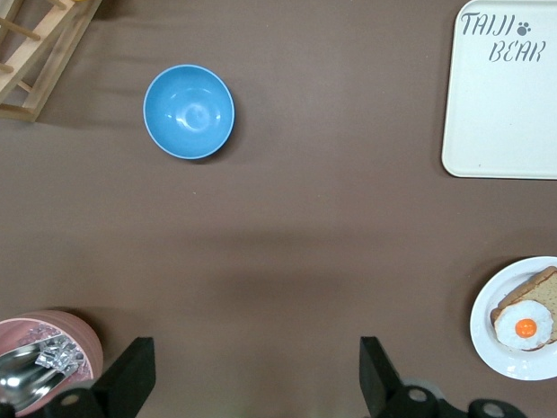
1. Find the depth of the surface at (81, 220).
59.3 cm
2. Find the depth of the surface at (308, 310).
60.7 cm
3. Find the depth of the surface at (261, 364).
62.5 cm
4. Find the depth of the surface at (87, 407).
10.0 cm
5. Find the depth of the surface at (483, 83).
54.3 cm
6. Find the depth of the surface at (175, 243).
59.5 cm
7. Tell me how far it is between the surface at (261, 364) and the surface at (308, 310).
13.4 cm
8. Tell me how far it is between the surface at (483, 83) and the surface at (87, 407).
63.7 cm
